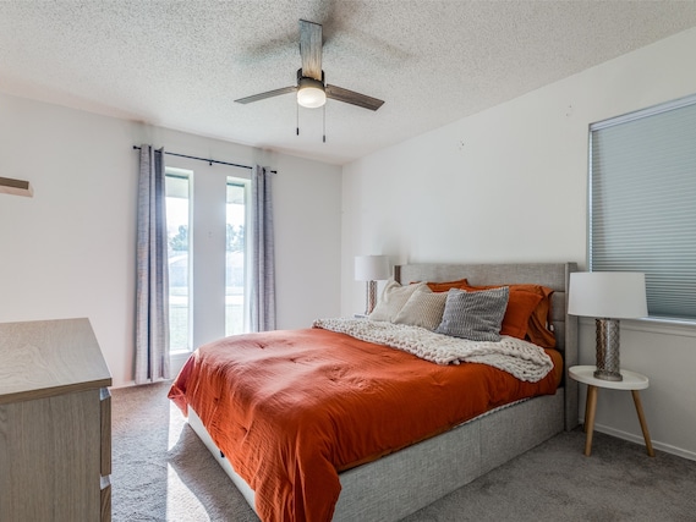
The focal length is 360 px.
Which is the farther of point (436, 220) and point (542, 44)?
point (436, 220)

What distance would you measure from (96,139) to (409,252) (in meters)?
3.47

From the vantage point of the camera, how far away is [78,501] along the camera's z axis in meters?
0.83

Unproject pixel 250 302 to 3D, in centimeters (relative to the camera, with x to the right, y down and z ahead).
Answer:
(-122, 52, 443)

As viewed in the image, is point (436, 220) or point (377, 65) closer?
point (377, 65)

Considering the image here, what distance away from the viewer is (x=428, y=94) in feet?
10.3

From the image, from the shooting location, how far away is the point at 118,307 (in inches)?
142

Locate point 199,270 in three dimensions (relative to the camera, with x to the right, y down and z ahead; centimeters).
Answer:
(-170, 11, 407)

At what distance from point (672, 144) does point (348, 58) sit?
2271 mm

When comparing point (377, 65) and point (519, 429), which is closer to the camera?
point (519, 429)

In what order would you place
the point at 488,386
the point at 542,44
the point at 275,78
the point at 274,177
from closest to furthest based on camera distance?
1. the point at 488,386
2. the point at 542,44
3. the point at 275,78
4. the point at 274,177

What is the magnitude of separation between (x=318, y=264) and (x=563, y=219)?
10.1 ft

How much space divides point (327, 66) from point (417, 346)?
2137 millimetres

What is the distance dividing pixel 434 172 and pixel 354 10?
2138 millimetres

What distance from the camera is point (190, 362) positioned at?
263 centimetres

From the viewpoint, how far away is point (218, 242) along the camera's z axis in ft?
13.8

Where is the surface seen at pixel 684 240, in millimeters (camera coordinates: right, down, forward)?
(2194, -135, 2371)

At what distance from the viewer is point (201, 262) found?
13.4 feet

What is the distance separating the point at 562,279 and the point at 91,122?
14.6ft

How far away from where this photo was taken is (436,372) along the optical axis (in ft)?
6.34

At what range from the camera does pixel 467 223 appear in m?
3.59

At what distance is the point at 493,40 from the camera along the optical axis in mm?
2385

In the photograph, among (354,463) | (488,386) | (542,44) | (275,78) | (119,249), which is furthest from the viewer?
(119,249)
